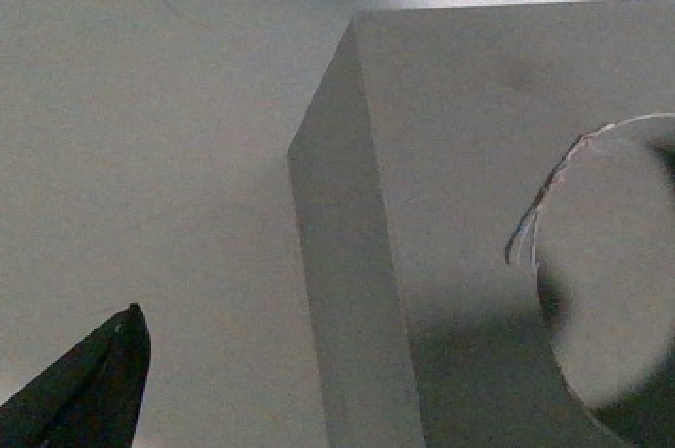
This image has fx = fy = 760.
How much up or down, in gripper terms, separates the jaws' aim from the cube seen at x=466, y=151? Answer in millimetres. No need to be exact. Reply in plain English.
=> Shift 19 mm up to line up.
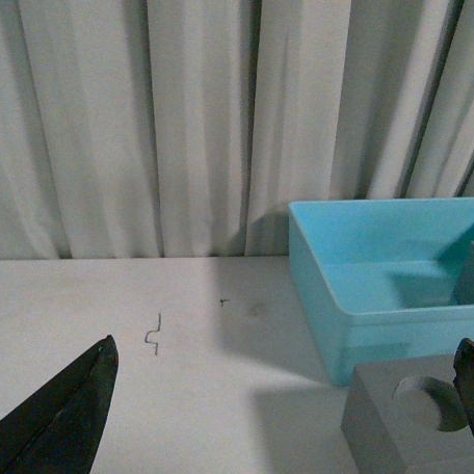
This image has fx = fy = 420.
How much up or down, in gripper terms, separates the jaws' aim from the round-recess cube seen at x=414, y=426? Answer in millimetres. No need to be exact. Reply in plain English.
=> Shift 174 mm down to line up.
